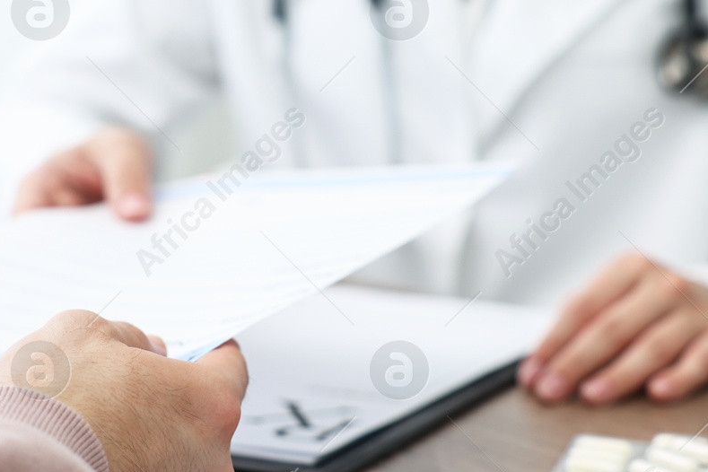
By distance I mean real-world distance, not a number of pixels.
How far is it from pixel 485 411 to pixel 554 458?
0.08 meters

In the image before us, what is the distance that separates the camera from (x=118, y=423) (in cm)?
46

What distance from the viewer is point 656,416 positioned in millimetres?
778

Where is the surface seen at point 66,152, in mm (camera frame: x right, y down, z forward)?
(-250, -72, 975)

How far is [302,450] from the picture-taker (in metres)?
0.65

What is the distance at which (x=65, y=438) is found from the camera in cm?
43

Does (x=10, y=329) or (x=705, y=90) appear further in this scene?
(x=705, y=90)

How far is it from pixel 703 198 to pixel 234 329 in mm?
775

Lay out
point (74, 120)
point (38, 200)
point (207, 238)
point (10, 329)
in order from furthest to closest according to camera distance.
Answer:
point (74, 120) > point (38, 200) > point (207, 238) > point (10, 329)

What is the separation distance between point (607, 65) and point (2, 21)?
1784mm

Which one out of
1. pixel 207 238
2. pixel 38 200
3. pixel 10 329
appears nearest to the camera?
pixel 10 329

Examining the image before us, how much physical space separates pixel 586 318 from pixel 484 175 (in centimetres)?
15

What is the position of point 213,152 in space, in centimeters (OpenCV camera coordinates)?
(-35, -21, 281)

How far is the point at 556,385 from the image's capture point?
0.79 m

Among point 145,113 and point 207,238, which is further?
point 145,113

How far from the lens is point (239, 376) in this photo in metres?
0.55

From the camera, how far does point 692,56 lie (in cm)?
119

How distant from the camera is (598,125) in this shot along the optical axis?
4.03 feet

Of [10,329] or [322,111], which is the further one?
[322,111]

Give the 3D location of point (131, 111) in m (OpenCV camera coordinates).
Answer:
(-0.26, -0.15, 1.32)

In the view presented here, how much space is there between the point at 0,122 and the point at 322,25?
1.23 ft

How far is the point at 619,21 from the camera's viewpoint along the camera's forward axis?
1212 mm

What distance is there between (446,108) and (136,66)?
37 centimetres
